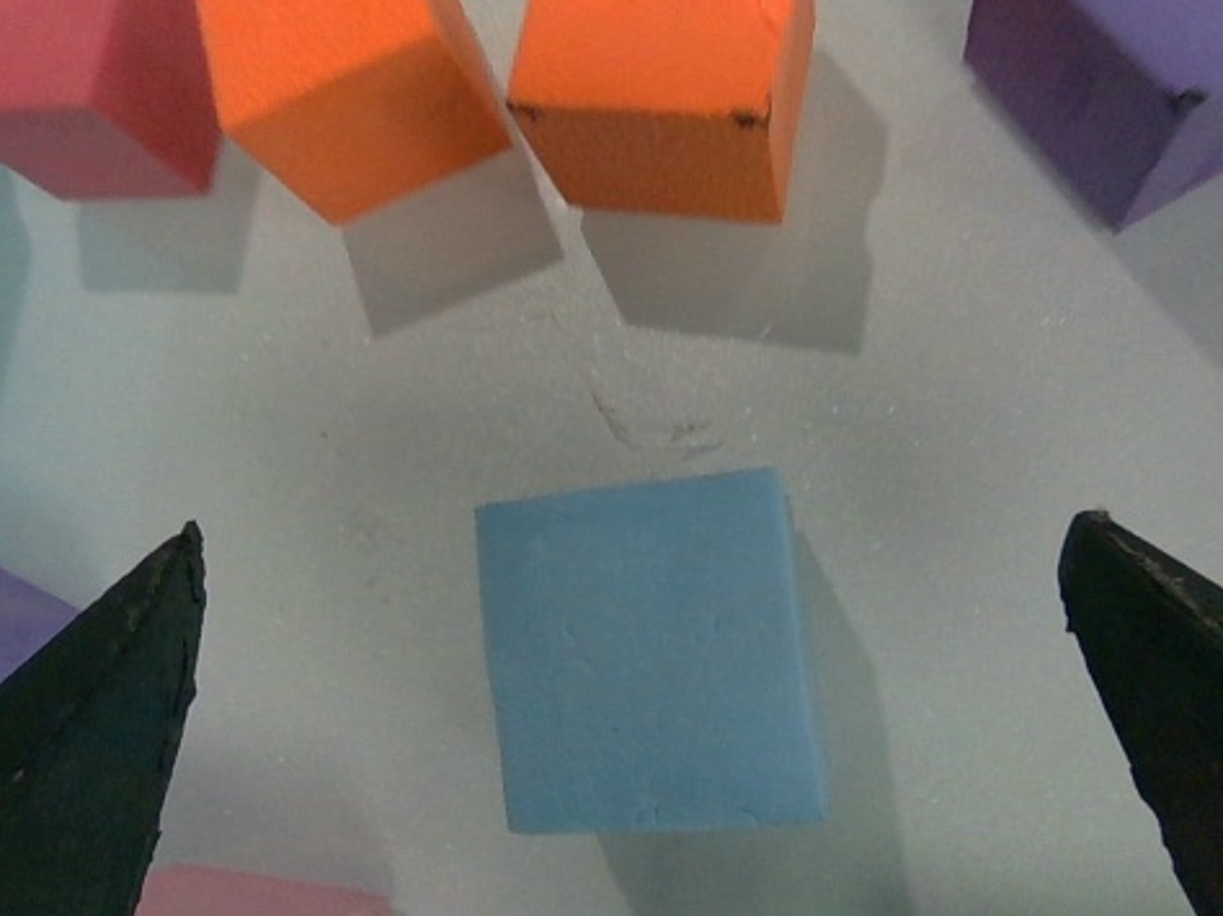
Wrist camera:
What gripper opening do I need for the block at (638, 602)? 0.057 m
How far is the block at (638, 602) to the pink cube at (76, 78)? 0.211 m
